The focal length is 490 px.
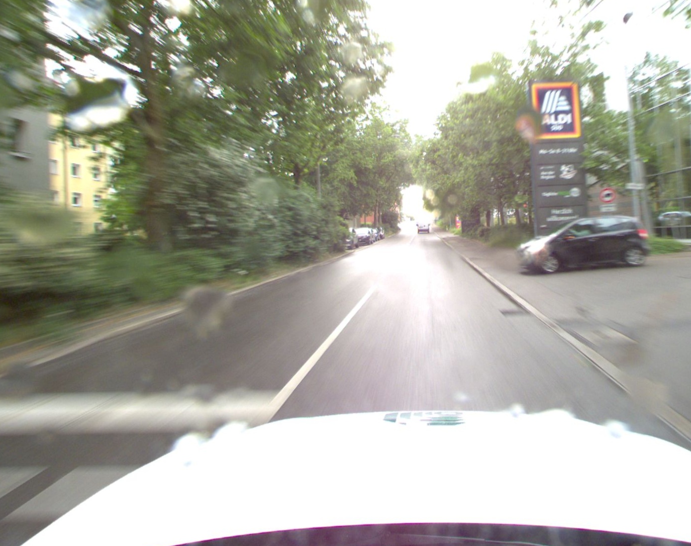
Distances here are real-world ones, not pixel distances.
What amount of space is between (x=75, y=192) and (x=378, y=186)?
3335cm

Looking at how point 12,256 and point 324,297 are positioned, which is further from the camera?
point 324,297

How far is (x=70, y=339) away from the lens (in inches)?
296

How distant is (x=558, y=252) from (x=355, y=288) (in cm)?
596

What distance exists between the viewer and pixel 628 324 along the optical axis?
6.54 m

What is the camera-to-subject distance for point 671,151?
68.1ft

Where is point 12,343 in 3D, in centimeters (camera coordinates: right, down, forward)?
(-414, 83, 702)

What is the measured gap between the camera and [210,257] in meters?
12.8

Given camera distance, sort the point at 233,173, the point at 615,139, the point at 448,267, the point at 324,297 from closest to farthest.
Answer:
the point at 324,297 → the point at 233,173 → the point at 448,267 → the point at 615,139

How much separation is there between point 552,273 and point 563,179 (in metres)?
8.53

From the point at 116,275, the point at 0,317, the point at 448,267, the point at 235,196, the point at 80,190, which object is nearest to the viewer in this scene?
the point at 0,317

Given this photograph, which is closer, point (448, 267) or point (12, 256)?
point (12, 256)

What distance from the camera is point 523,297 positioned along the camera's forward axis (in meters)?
9.82

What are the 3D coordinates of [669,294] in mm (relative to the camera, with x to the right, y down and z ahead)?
(5941, 428, 8237)

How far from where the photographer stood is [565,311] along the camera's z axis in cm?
803

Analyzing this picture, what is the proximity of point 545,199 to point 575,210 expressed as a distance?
1442mm

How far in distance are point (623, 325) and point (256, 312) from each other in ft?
20.8

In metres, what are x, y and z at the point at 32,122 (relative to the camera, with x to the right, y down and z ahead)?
(-13.10, -6.42, 22.46)

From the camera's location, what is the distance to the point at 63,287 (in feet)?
25.2

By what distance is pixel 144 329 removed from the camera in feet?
27.9

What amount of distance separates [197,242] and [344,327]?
7.16 meters

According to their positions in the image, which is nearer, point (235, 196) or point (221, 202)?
point (221, 202)

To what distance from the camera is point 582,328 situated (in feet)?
21.7
